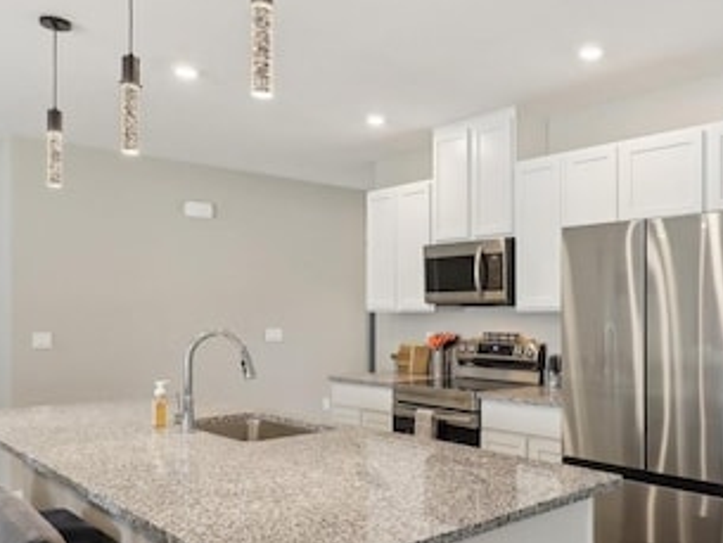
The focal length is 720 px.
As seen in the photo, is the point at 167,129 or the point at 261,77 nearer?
the point at 261,77

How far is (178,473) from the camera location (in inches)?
85.8

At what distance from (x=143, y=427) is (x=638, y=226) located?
223 cm

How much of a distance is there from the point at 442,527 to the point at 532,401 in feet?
7.36

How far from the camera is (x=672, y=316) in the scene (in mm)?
2884

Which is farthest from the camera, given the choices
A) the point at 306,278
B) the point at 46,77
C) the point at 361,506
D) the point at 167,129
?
the point at 306,278

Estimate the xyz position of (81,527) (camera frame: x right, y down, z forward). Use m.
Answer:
(-0.90, 0.86, 2.58)

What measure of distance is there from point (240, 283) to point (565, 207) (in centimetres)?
342

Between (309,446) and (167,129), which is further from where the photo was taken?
(167,129)

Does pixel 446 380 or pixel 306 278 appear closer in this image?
pixel 446 380

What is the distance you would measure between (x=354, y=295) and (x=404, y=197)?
213 cm

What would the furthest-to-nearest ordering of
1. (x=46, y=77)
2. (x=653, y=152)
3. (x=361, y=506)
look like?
(x=46, y=77) > (x=653, y=152) > (x=361, y=506)

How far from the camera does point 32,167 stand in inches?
226

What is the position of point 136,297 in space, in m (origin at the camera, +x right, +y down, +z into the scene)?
(-1.70, 0.22, 6.10)

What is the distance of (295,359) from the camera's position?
680cm

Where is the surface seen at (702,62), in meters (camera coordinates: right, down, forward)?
(1.70, -1.04, 3.42)

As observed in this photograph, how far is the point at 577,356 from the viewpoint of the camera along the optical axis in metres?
3.29

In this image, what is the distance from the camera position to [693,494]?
2.76 metres

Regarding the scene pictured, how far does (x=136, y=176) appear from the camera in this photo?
6.16 m

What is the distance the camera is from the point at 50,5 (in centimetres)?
326

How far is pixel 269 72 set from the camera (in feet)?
6.49

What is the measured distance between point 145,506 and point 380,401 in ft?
9.87

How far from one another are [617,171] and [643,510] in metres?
1.75
